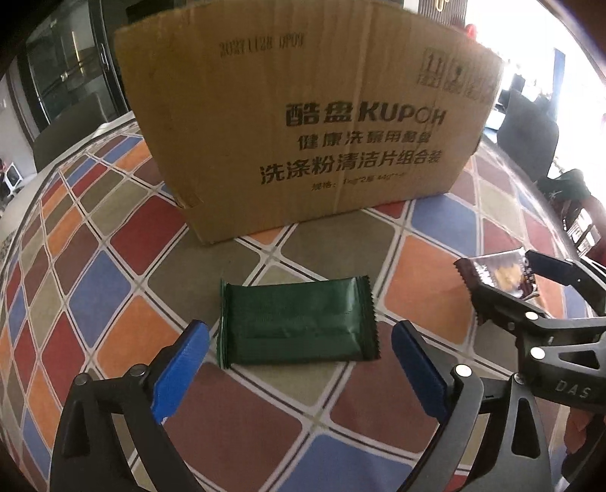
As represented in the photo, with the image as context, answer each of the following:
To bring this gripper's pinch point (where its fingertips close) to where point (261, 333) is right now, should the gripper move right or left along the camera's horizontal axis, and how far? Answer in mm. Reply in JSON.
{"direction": "left", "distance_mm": 21}

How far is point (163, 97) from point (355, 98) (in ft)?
0.286

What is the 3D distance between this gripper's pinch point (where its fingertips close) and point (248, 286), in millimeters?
35

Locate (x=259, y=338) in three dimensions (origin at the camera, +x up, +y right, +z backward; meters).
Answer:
(-0.044, -0.022, -0.119)

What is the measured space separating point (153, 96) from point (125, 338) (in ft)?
0.496

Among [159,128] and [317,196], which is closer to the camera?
[159,128]

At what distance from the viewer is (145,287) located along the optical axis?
145 millimetres

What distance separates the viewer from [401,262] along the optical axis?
155 mm

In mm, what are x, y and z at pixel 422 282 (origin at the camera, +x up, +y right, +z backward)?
(-17, 86, -146)

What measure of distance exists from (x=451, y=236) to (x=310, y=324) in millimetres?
141

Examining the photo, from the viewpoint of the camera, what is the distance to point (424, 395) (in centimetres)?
6.9

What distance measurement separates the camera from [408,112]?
0.103 meters

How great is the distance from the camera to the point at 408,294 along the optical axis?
142 mm

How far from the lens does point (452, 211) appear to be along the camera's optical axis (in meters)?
0.183

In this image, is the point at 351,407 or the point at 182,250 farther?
the point at 182,250

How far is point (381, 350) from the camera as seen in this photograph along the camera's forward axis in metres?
0.124

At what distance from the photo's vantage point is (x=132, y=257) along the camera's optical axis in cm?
15.8

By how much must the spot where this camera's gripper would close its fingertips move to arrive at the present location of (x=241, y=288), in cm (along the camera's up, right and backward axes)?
(1.7, -3.5, -0.3)

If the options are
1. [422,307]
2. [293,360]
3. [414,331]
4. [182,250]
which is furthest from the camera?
[182,250]

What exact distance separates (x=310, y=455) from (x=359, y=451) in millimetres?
27

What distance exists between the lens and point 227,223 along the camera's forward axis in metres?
0.147

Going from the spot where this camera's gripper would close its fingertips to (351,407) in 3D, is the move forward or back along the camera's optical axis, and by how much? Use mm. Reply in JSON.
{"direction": "back", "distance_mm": 23}

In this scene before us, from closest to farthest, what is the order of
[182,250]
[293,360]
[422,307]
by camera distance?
[293,360] → [422,307] → [182,250]

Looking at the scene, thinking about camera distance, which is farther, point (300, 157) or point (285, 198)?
point (285, 198)

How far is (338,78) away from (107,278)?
216 millimetres

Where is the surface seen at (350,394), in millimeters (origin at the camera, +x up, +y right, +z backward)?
(-76, 28, -111)

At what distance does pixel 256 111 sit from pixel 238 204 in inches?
2.38
